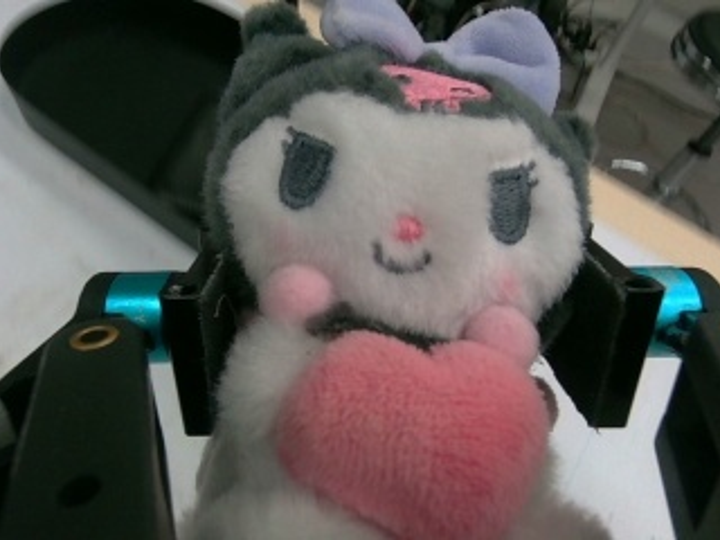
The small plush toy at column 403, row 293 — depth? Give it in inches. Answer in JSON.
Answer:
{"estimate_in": 3.0}
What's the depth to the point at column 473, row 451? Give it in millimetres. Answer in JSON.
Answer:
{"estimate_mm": 58}
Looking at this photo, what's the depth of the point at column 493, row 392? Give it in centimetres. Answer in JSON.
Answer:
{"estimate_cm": 6.3}
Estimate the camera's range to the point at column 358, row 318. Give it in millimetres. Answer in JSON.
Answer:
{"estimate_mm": 77}
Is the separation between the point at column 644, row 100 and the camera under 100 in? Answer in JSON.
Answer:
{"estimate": true}
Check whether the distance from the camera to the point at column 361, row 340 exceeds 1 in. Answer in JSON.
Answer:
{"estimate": true}
